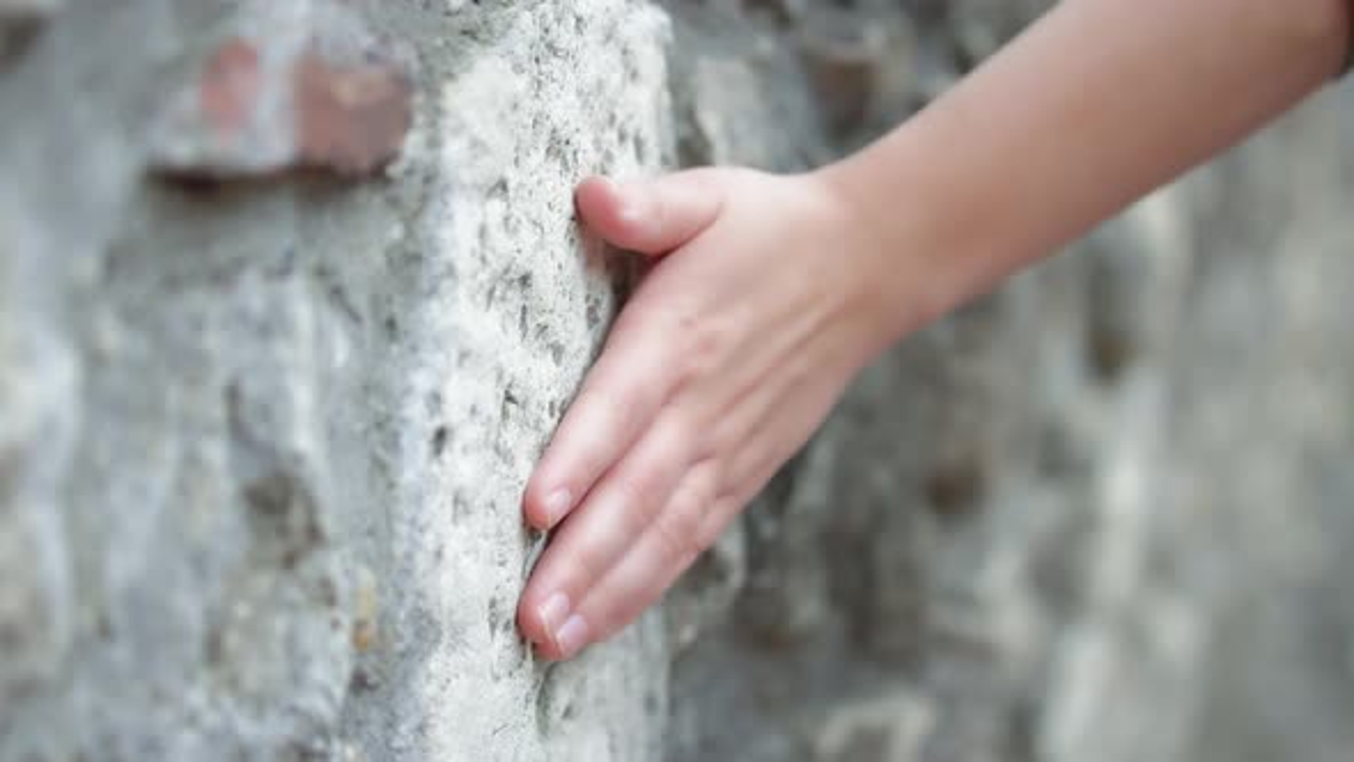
Operator: What's the z-distance of the brick fragment from the camera? Tell me briefly.
Robot: It's 0.751 m away.
Operator: Before I go further, how long is the brick fragment? Tell me briefly.
Robot: My estimate is 0.085 m.
